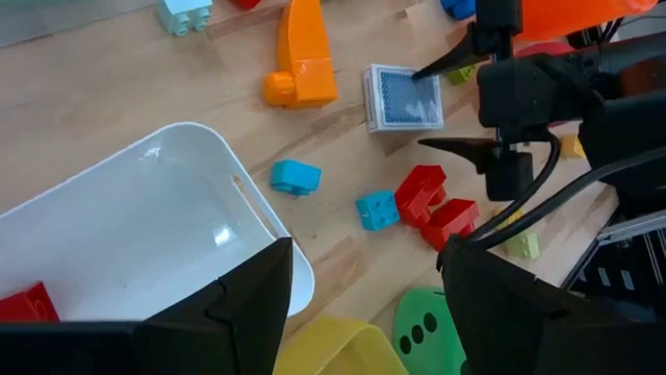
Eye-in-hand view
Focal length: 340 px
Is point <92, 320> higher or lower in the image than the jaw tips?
lower
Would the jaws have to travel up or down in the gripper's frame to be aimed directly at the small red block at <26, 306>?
down
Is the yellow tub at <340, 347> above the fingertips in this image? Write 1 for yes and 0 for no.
0
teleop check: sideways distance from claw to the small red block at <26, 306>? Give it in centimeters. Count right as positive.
-18.7
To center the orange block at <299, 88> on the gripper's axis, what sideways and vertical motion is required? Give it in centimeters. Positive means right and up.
[-4.1, 4.0]
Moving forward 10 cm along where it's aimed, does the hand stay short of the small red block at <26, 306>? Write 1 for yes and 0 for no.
0
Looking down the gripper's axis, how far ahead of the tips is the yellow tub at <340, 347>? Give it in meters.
0.094
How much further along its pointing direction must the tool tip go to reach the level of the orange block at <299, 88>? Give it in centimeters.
19.1
